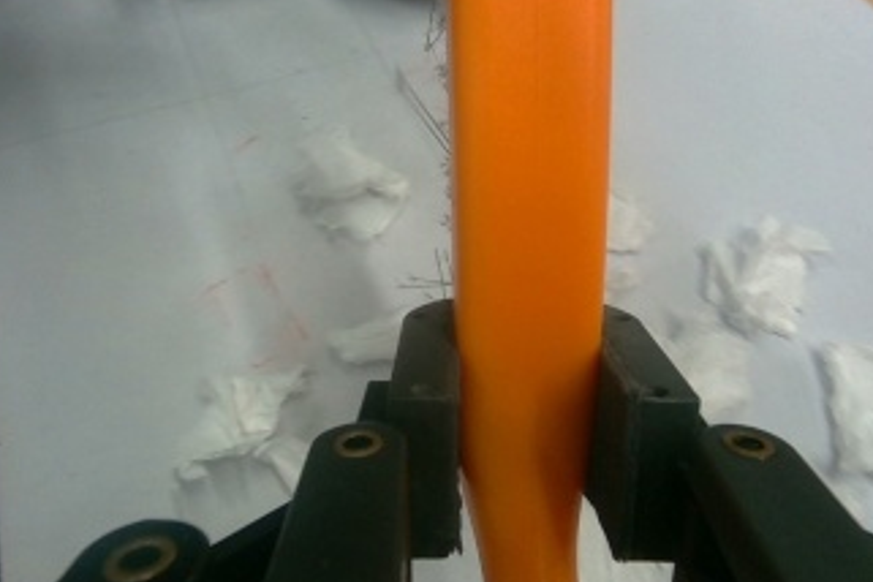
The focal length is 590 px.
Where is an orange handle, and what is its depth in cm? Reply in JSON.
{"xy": [526, 39], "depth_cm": 7.7}
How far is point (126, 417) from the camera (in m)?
0.212
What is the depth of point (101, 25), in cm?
31.6
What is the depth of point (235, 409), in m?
0.215
